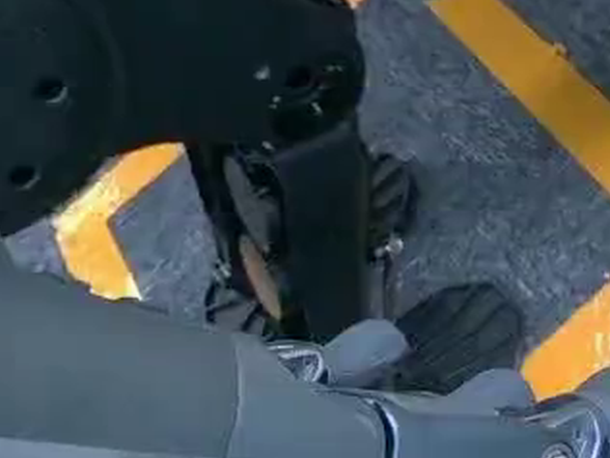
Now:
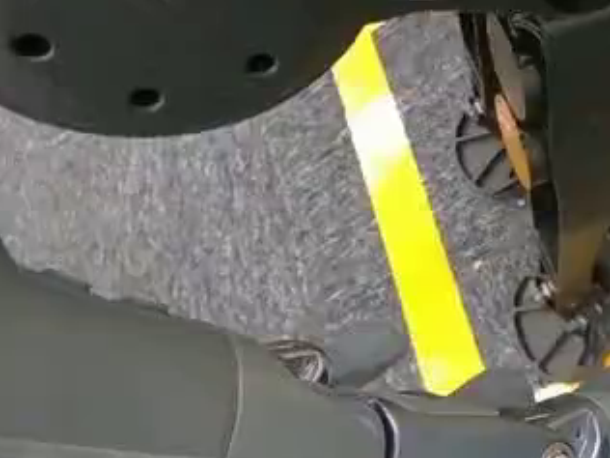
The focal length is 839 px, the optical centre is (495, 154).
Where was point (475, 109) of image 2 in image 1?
[222, 273]
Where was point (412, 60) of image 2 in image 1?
[151, 242]
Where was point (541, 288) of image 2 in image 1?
hidden
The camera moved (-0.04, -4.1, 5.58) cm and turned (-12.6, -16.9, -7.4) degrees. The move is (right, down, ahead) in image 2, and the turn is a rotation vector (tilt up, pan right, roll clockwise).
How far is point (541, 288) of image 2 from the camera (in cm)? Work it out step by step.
Match in image 1: hidden, so can't triangulate
Depth ≈ 66.5 cm
